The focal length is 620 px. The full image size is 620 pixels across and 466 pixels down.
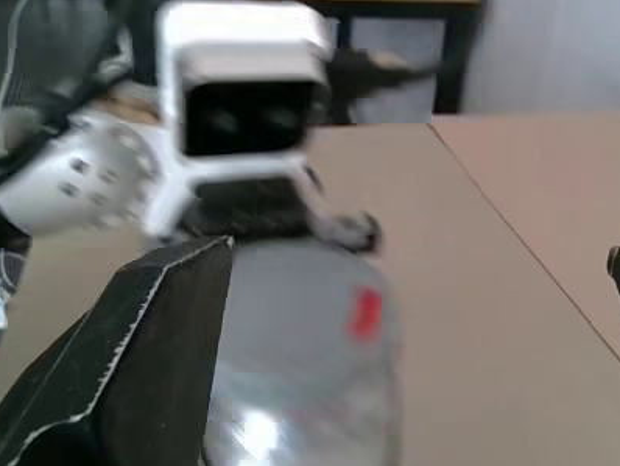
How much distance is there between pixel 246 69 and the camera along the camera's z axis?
0.172 metres

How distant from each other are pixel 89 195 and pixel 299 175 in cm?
10.8

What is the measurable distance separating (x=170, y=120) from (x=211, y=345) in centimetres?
10.9

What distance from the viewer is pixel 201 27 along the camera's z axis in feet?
0.574

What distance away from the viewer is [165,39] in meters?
0.175

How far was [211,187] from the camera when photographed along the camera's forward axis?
0.663ft

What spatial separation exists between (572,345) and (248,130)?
1.040 feet

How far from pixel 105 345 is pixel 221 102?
121mm

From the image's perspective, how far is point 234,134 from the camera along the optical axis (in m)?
0.190

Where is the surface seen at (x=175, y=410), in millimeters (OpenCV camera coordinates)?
(-16, 22, 78)

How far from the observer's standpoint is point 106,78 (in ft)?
0.769

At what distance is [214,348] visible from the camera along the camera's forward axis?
0.097 m

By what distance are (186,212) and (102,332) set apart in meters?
0.137

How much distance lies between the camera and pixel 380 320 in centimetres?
13.8

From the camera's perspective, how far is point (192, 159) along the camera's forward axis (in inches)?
7.73

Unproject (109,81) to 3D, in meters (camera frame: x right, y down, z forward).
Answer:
(-0.073, -0.056, 0.232)

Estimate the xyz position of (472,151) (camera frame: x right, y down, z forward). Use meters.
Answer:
(0.178, -0.088, 0.654)

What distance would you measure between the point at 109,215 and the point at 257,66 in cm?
13.5
